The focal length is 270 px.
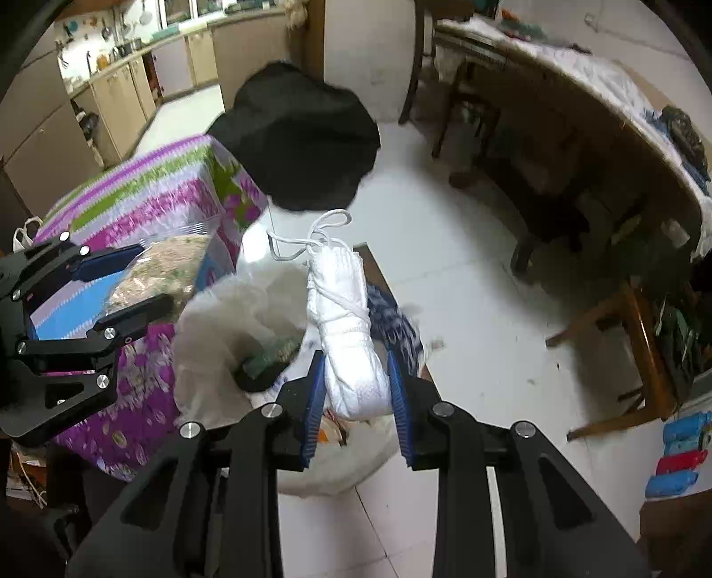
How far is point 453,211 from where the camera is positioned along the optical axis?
104.9cm

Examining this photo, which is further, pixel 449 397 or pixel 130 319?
pixel 449 397

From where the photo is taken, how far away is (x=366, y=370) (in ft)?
0.38

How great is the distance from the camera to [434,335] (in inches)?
30.65

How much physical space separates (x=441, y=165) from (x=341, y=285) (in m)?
1.33

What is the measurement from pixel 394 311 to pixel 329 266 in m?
0.14

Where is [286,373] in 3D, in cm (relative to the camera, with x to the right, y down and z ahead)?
(-9.7, 10.7, 34.6)

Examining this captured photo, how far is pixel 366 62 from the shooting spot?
1.06 meters

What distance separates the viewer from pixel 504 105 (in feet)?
1.77

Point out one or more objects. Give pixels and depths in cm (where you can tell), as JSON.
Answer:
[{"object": "round wooden table", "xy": [591, 98]}, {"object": "counter", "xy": [147, 200], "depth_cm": 31.3}, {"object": "white trash bag", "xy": [222, 329], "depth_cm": 27.4}, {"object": "pale tiled floor", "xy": [467, 284], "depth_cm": 87.3}]

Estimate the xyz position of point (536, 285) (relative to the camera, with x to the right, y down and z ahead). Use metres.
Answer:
(0.685, -0.032, 0.890)

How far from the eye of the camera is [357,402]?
113 mm

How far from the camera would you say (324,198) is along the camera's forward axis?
1.00 m

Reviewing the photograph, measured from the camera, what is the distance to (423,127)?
1442 millimetres

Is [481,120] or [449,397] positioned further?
[481,120]

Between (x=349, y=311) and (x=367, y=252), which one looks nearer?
(x=349, y=311)

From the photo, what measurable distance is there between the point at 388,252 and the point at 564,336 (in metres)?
0.67

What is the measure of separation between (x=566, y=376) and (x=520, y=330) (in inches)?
10.18
